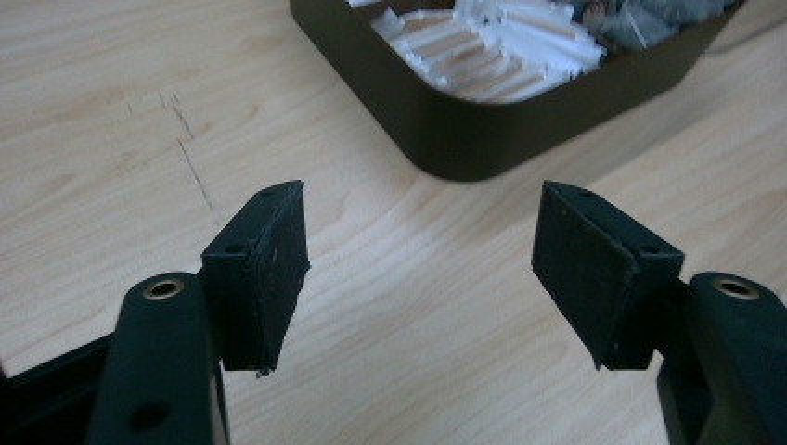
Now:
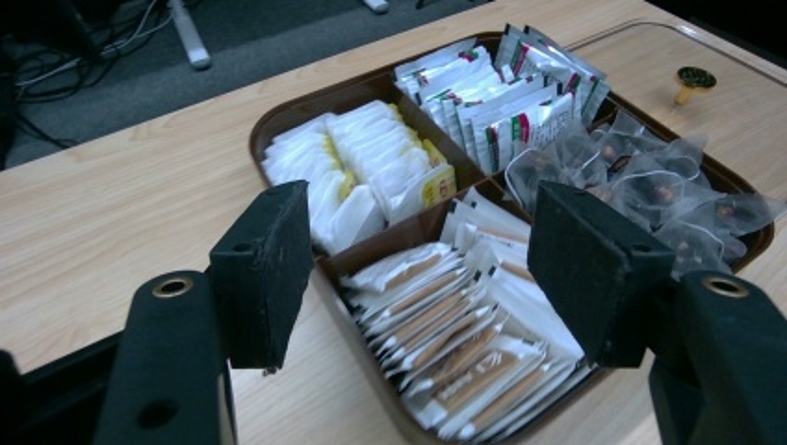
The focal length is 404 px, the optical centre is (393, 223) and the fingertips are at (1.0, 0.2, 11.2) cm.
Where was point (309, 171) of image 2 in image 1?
out of view
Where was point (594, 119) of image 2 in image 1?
out of view
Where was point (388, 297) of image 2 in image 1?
[408, 35]
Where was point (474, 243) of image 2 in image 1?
[482, 7]
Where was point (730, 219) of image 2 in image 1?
out of view
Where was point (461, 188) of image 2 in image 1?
out of view
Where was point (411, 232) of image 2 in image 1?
[424, 6]
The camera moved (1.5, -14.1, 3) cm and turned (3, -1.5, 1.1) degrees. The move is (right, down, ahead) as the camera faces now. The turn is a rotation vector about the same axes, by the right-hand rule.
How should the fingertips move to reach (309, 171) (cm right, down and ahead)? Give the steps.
Same point in image 1: out of view, so can't triangulate
Depth ≈ 28.0 cm
Right of the camera = (x - centre x) * depth / focal length = (309 - 393) * 28.0 / 404 = -5.8 cm
Down from the camera = (y - centre y) * depth / focal length = (171 - 223) * 28.0 / 404 = -3.6 cm
Offset = (right, down, depth) - fingertips = (-5.8, -3.6, 28.0) - (1.0, 0.2, 11.2) = (-6.8, -3.8, 16.8) cm
Between the fingers? no
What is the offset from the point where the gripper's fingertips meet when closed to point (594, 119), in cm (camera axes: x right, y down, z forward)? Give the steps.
Same point in image 1: out of view, so can't triangulate
Depth ≈ 31.0 cm
Right of the camera ≈ 15.6 cm
Down from the camera ≈ -8.0 cm
Offset = (right, down, depth) - fingertips = (15.6, -8.0, 31.0) - (1.0, 0.2, 11.2) = (14.6, -8.2, 19.8) cm
Between the fingers? no
